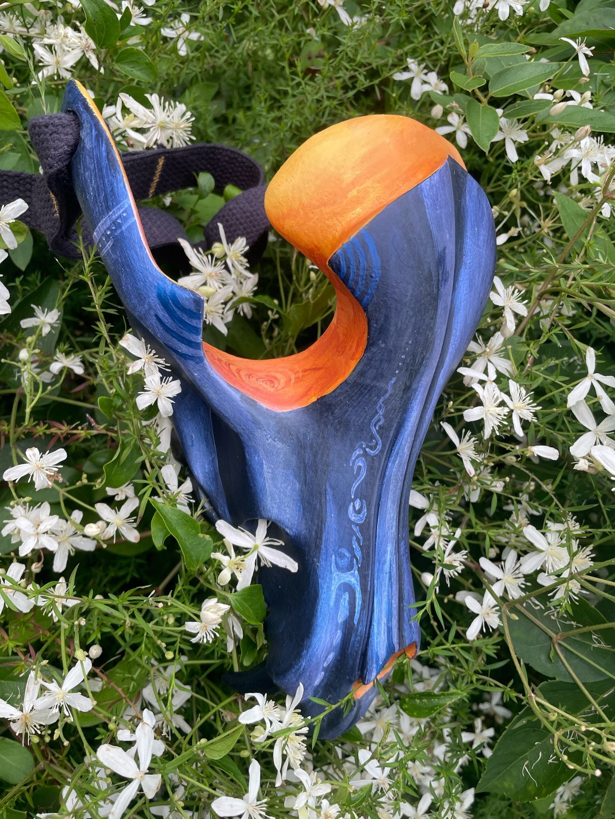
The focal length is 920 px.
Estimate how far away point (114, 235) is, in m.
0.287
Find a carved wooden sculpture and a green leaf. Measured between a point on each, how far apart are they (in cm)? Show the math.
Carved wooden sculpture: pixel (329, 390), depth: about 30.9 cm
Green leaf: pixel (524, 763), depth: about 36.0 cm
Gap across the image: about 16.4 cm
Depth gap = 36.0 - 30.9 = 5.1 cm
Total distance = sqrt(gap across the image^2 + depth gap^2) = sqrt(16.4^2 + 5.1^2) = 17.2 cm
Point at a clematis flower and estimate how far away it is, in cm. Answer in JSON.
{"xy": [256, 548], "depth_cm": 29.4}
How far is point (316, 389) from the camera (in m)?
0.313
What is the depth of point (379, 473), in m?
0.305
